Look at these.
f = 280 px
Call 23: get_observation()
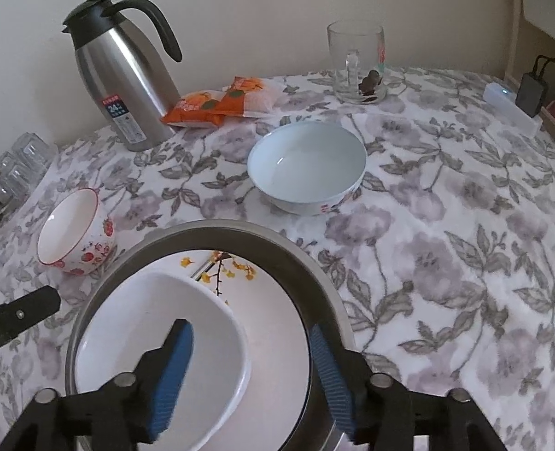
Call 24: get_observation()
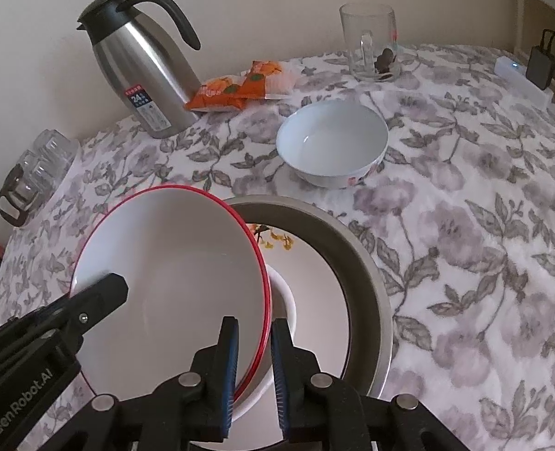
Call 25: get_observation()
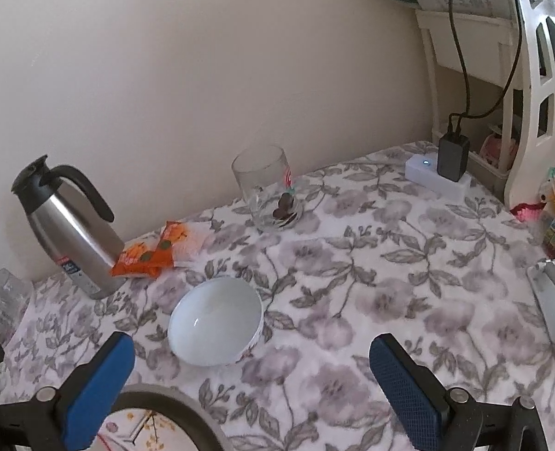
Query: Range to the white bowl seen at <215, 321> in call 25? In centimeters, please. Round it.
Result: 32cm.
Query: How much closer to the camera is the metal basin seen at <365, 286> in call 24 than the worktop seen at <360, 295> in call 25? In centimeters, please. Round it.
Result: 14cm.
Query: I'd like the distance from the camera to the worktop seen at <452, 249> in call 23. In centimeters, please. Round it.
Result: 24cm.
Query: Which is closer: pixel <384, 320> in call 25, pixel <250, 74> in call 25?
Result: Pixel <384, 320> in call 25.
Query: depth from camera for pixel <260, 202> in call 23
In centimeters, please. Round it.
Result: 31cm.
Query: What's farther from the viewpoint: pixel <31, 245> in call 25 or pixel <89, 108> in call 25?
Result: Pixel <31, 245> in call 25.
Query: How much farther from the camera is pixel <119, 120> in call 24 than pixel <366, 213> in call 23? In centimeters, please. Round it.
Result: 30cm.
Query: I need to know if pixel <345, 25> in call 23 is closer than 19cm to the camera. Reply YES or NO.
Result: NO.
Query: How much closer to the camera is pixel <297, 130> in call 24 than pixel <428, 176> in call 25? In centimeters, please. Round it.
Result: 11cm.
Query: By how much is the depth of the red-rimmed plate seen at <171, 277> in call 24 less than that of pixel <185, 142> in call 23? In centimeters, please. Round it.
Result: 25cm.
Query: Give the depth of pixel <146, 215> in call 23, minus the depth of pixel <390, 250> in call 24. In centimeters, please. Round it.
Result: 9cm.
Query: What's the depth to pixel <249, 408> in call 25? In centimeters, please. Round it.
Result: 25cm.
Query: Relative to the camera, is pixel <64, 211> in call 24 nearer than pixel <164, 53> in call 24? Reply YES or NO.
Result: NO.
